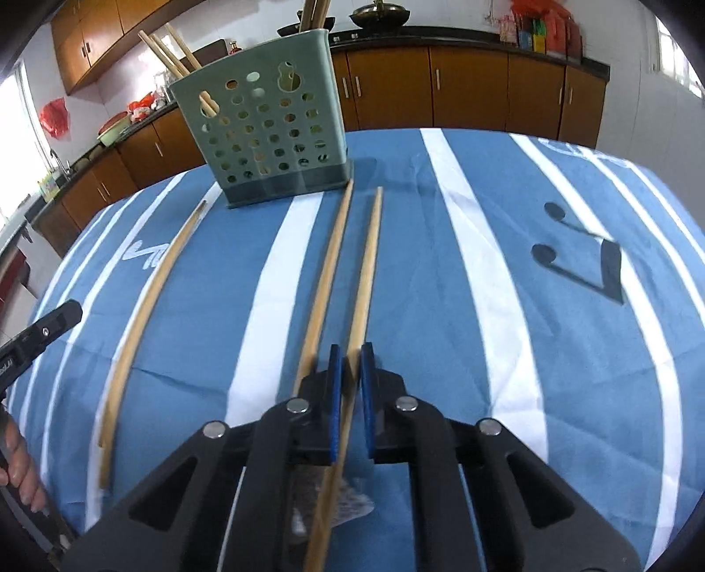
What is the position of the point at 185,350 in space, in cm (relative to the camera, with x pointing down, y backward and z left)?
(4.1, -14.9, 10.8)

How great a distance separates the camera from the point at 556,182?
20.9 cm

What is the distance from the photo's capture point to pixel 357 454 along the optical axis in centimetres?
10.2

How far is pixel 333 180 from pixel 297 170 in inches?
1.32

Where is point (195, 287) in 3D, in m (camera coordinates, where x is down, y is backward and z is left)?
(0.001, -0.184, 0.120)

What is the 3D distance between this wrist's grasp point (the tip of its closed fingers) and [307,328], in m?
0.032

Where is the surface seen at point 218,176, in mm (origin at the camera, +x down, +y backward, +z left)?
(-106, -221, 127)

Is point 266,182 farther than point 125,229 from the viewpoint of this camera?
No

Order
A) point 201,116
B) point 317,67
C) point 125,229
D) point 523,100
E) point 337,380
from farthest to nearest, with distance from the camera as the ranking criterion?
1. point 523,100
2. point 125,229
3. point 201,116
4. point 317,67
5. point 337,380

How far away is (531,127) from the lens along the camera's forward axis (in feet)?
3.492

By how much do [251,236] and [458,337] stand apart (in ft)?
0.567

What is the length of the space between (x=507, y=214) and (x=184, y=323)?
0.256 meters

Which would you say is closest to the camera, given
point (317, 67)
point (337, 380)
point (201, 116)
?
point (337, 380)

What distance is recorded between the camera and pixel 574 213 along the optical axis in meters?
0.176

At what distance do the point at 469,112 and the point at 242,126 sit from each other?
1359 mm

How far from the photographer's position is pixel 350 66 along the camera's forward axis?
0.934 metres

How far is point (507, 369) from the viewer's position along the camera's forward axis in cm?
11.3

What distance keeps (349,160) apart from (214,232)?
0.473 ft

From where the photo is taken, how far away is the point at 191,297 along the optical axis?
17.8 cm

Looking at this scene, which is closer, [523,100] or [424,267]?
[424,267]

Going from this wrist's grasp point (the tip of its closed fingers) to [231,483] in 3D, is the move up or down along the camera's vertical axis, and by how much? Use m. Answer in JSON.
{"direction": "down", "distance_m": 0.019}

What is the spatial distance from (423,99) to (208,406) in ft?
4.640

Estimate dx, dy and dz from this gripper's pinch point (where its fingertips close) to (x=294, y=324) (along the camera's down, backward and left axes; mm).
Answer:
(-16, -21, 33)

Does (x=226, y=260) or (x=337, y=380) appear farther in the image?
(x=226, y=260)

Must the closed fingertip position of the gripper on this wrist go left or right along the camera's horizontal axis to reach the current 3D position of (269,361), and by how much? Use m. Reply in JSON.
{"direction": "left", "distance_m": 0.045}

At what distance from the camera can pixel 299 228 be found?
206 millimetres

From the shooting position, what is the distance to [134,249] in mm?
250
